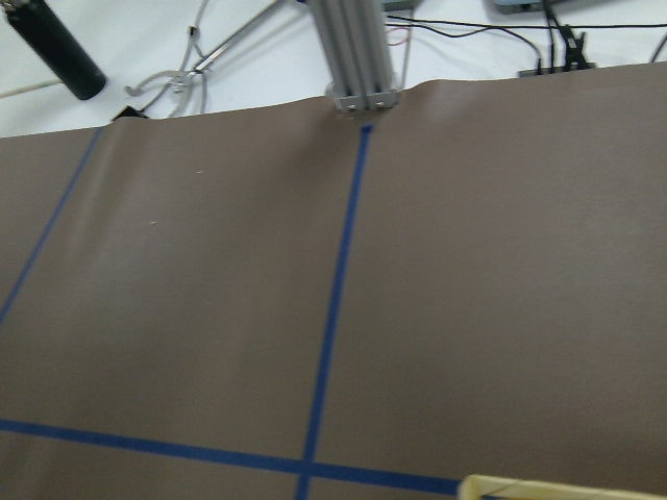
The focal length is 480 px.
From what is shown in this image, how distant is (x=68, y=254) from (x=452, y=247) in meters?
0.458

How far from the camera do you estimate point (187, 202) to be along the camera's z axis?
0.574 metres

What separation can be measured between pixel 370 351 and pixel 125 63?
2.854 ft

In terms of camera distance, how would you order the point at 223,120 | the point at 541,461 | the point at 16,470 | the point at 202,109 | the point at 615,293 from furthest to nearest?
the point at 202,109
the point at 223,120
the point at 16,470
the point at 615,293
the point at 541,461

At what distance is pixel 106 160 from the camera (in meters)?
0.663

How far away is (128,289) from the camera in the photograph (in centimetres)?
53.0

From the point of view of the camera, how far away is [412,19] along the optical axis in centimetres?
78.0

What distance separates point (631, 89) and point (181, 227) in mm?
494

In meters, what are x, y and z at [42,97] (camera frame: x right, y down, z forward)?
(-0.618, -0.320, 1.015)

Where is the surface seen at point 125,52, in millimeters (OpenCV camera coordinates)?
(-437, -412, 1009)

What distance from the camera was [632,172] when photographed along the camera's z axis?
42.7 cm

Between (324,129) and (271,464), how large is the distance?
36.5cm

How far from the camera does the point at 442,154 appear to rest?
0.499m

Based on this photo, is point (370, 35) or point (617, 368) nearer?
point (617, 368)

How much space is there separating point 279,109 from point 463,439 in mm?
438

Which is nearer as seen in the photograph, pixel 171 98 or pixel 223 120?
pixel 223 120

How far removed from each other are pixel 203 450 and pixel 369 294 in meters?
0.197

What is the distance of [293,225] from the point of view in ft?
1.669

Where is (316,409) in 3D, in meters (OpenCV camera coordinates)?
(-0.015, 0.135, 0.401)

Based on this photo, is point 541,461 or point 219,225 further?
point 219,225

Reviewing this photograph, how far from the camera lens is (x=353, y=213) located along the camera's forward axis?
49.4 cm

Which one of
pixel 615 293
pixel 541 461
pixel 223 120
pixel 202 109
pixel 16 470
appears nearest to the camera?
pixel 541 461

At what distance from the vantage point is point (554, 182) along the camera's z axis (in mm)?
444
